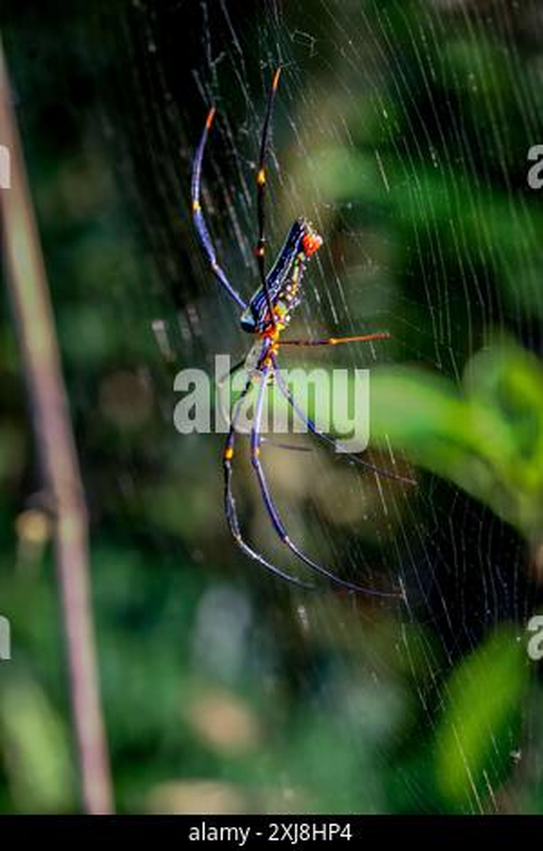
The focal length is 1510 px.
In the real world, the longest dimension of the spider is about fourteen centimetres.
